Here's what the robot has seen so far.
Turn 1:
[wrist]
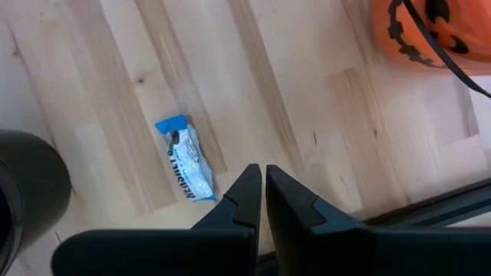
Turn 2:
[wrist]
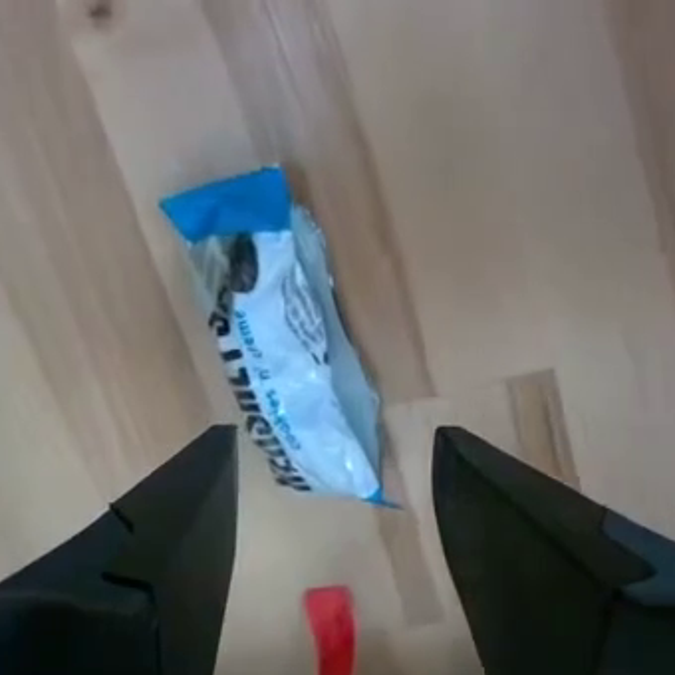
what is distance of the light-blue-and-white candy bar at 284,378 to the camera roughly 14.8 cm
